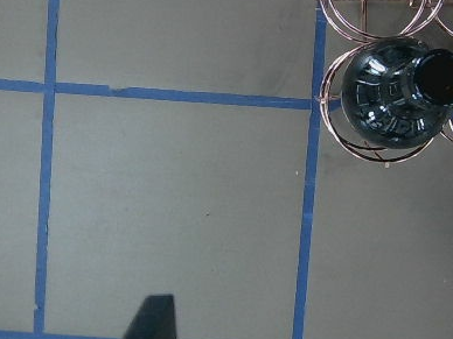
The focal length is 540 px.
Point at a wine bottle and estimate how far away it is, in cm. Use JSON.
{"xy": [402, 89], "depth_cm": 27.2}
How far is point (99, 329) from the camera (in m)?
0.510
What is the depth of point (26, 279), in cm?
50.7
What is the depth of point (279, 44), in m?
0.494
